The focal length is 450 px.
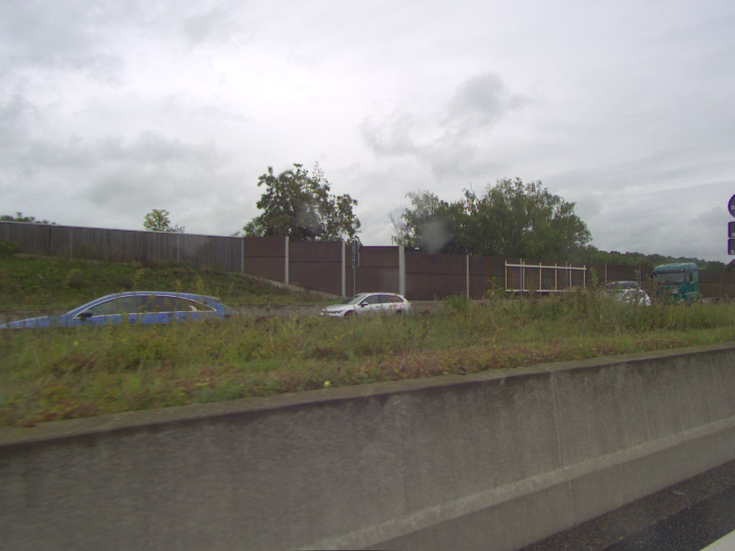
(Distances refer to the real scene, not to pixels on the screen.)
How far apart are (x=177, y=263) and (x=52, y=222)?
7.16 metres

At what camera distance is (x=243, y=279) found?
29.8 m

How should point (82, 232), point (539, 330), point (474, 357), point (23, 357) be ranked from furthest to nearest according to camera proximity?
point (82, 232), point (539, 330), point (23, 357), point (474, 357)

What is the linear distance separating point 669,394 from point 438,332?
2.57m

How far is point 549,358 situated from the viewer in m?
3.45

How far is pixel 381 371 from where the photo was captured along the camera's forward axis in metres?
2.77

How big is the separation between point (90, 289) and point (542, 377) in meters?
25.1

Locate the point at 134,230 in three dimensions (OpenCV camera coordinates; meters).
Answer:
(-14.60, -2.69, 27.74)

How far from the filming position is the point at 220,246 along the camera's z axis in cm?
3082

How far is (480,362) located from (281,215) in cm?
3337

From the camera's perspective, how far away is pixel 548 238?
2038 inches

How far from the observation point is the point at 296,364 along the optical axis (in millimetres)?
3060

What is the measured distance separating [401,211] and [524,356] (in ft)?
200

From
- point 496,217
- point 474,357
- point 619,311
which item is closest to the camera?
point 474,357

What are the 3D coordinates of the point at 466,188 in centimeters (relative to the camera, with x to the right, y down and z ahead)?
(1266, -1075, 5855)

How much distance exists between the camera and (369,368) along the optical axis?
2891 mm

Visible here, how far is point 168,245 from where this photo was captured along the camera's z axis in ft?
94.8

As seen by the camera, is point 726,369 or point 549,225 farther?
point 549,225

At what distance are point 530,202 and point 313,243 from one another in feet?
135

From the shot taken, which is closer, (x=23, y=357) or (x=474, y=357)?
(x=474, y=357)

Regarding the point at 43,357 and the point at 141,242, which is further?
the point at 141,242

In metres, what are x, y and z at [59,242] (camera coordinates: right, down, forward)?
(-17.86, -1.82, 25.49)

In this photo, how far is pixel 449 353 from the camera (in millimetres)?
3912
